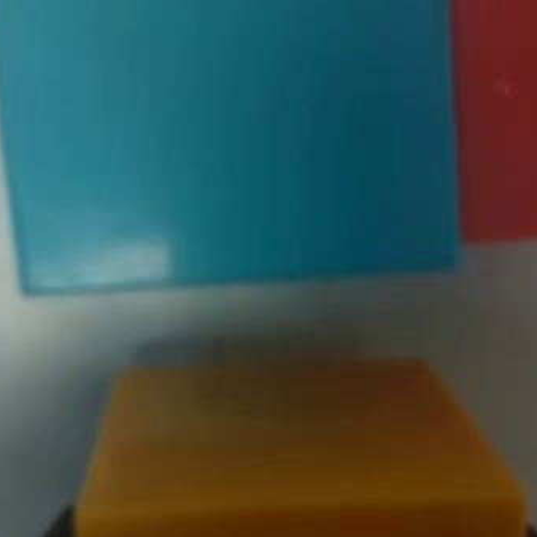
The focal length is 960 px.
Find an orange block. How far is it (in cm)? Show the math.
Pixel: (293, 523)
Edge pixels: (77, 521), (525, 521)
Size in the image = 525 - 77 = 448 px
Physical size ≈ 4.5 cm
Depth = focal length × physical size / size in the image = 960 × 4.5 / 448 = 9.6 cm
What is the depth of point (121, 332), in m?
0.13
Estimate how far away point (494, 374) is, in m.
0.13
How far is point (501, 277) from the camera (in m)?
0.13
